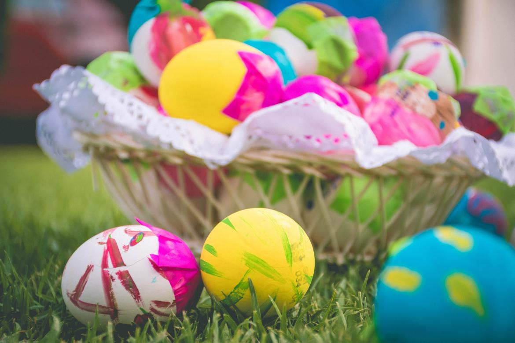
Q: Checking: how far is the surface at (x=467, y=241) from my camera right now in inches? Answer in JSON.
A: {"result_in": 9.0}
Q: Checking: how far is the pink egg at (x=321, y=90) from my camera right now in inches? Answer in JSON.
A: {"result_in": 13.1}
Q: Checking: how far is the wicker basket at (x=294, y=184) from my camera right now in inches? Answer in JSON.
A: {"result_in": 13.5}
Q: Checking: how far is the yellow egg with green stripes at (x=258, y=260) from my camera right now in inches? Answer in JSON.
A: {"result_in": 10.7}
Q: Checking: how far is the yellow egg at (x=219, y=83) from my camera right now in inches? Answer in JSON.
A: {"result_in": 12.9}
Q: Checking: how far is the egg with magenta paint stroke at (x=130, y=276) from my camera right now in inches? Answer in JSON.
A: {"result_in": 10.6}
Q: For the log: distance between the egg with magenta paint stroke at (x=130, y=276) and the pink egg at (x=321, y=90) in inches? Answer in JSON.
A: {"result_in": 5.1}
Q: How far from the camera would you say the blue egg at (x=479, y=212) is in inches? Answer in JSON.
A: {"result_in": 15.3}
